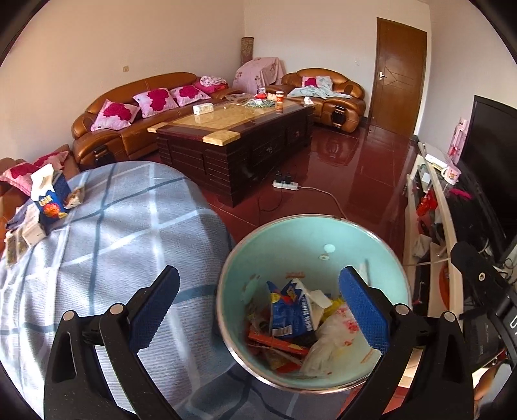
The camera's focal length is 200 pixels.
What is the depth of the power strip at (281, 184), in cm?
133.8
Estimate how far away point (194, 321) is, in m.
0.147
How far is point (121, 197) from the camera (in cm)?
28.5
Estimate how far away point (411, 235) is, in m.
0.827
